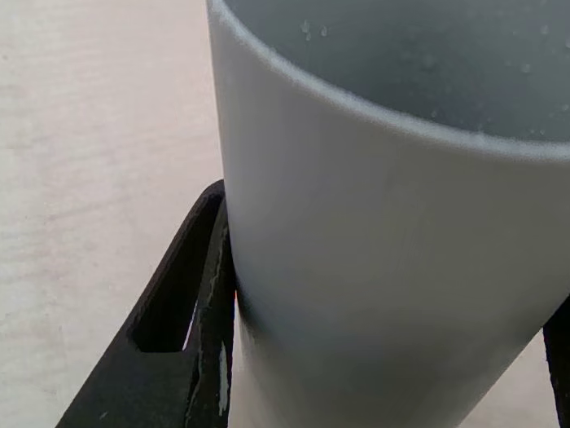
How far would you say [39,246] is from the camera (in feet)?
0.51

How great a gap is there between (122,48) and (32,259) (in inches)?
4.24

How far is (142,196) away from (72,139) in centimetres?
3.6

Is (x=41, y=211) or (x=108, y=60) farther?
(x=108, y=60)

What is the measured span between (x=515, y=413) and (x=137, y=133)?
0.491 feet

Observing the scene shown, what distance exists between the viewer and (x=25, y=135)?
0.18 m

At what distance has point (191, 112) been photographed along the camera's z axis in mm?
202

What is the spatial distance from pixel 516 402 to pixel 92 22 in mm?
218

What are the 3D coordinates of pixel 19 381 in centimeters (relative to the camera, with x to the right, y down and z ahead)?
(-6.2, 4.0, 13.1)

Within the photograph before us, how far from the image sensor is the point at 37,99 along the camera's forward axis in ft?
0.65

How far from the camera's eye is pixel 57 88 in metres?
0.20

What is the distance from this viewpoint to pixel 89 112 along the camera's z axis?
0.642 ft

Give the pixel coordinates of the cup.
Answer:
(411, 158)

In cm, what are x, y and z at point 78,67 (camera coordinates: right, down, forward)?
(-7.9, -5.7, 21.3)

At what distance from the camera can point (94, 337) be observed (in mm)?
140

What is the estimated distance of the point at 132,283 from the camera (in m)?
0.15
